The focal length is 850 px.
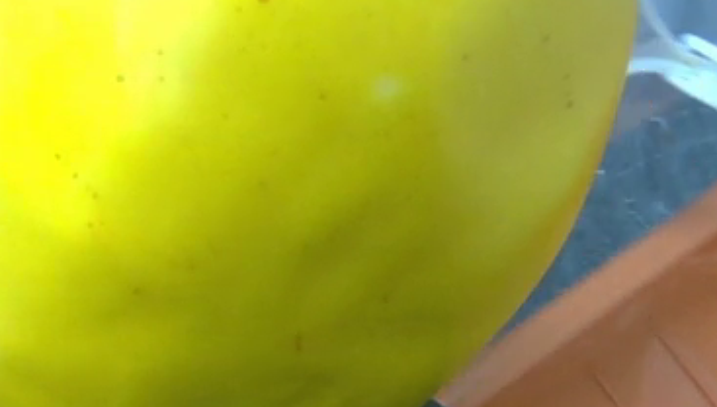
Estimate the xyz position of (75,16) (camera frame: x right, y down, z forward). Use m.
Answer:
(-0.021, -0.014, 0.062)

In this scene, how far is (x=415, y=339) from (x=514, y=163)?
0.78 inches

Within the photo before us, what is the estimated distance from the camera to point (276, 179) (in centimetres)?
6.7

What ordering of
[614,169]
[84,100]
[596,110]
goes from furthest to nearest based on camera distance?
[614,169] > [596,110] > [84,100]

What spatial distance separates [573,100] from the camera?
3.18 inches

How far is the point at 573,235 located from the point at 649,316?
0.050 metres

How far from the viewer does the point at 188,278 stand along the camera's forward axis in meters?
0.070

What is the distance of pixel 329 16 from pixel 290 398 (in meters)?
0.040

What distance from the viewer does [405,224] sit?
7.5 cm

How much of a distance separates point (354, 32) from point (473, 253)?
0.027 m

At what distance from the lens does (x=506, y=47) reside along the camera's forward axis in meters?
0.071

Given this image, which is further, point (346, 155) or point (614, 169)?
point (614, 169)

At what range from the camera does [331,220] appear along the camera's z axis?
71 mm

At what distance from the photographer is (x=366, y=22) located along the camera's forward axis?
0.064 m

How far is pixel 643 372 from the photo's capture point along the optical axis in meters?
0.359

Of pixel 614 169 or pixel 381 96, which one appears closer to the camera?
pixel 381 96

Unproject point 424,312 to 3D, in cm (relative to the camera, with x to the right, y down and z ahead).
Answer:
(0.6, 1.1, 8.4)

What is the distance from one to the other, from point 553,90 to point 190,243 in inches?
1.34

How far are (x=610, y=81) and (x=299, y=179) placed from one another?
0.034 m

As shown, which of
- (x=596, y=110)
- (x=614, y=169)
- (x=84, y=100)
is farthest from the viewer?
(x=614, y=169)

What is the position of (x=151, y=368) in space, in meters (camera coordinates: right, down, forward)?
(-0.019, 0.015, 0.076)

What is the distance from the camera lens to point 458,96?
70 millimetres
